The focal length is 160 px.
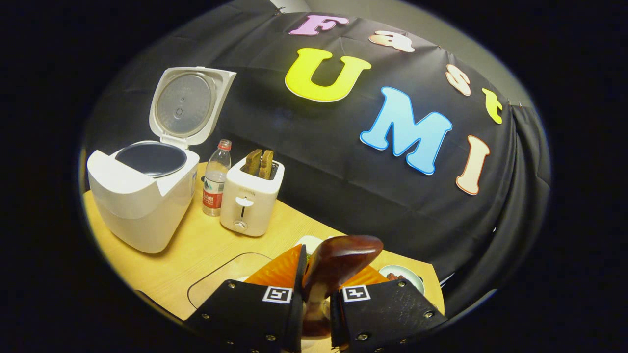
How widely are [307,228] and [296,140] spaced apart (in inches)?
14.94

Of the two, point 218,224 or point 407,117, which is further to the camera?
point 407,117

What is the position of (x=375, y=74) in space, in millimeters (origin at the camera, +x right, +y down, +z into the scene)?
(260, -508, 490)

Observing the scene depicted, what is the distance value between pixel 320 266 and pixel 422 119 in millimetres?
713

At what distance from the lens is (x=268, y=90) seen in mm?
560

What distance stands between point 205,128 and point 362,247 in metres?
0.42

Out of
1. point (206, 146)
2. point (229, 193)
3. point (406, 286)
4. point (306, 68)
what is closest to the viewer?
point (406, 286)

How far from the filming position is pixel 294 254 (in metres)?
0.12

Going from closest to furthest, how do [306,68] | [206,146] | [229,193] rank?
[229,193], [306,68], [206,146]

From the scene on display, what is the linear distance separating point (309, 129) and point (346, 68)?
1.147 feet

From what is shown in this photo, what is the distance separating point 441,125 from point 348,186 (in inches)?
21.14

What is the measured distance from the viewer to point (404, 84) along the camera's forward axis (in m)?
0.48

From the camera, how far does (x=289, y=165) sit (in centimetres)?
63.7

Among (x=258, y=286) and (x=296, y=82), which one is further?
(x=296, y=82)

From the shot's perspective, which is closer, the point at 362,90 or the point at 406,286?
the point at 406,286

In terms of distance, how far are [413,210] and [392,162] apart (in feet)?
0.85

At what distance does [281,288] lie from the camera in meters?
0.07

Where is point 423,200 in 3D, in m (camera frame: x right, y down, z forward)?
(0.471, 0.100, 0.562)

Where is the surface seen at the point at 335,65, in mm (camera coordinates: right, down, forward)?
(89, -555, 499)

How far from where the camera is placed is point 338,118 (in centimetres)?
56.5

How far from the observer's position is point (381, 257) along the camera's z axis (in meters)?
0.47

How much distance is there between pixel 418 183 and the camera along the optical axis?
0.56m

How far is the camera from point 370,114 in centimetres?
54.3
